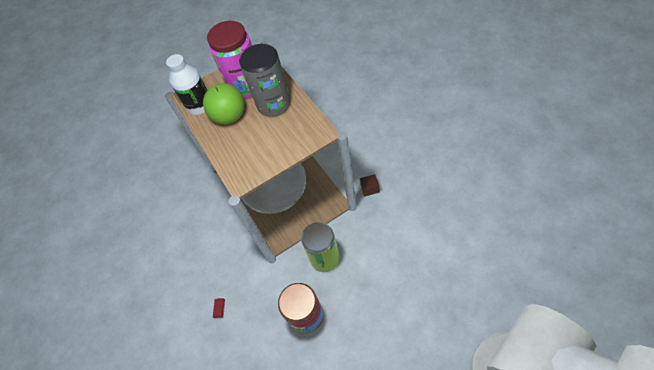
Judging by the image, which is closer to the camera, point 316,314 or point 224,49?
point 224,49

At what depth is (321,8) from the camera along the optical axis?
4.538 feet

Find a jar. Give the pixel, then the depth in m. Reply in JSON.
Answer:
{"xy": [230, 52], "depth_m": 0.746}

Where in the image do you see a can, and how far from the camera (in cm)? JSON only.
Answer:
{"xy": [301, 307], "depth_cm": 80.4}

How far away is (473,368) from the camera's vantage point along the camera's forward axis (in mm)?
792

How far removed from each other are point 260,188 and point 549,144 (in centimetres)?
70.0

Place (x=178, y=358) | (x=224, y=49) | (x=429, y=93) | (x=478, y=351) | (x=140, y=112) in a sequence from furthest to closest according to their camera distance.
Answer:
1. (x=140, y=112)
2. (x=429, y=93)
3. (x=178, y=358)
4. (x=478, y=351)
5. (x=224, y=49)

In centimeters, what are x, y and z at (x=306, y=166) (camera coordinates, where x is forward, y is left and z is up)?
(108.2, 5.1, 4.5)

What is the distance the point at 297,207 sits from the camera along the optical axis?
1.028m

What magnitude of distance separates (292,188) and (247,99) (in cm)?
27.9

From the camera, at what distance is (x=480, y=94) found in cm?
113.9

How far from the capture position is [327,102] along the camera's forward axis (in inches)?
46.68

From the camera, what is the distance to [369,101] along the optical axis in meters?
1.171

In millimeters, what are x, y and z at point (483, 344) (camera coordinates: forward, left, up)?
(807, -290, -294)

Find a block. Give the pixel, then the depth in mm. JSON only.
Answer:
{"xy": [369, 185], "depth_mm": 1007}

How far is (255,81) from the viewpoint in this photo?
2.397ft

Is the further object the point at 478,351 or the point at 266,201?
the point at 266,201

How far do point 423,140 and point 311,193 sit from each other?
0.309 m

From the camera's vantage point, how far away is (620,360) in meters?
0.558

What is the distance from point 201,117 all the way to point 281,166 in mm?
204
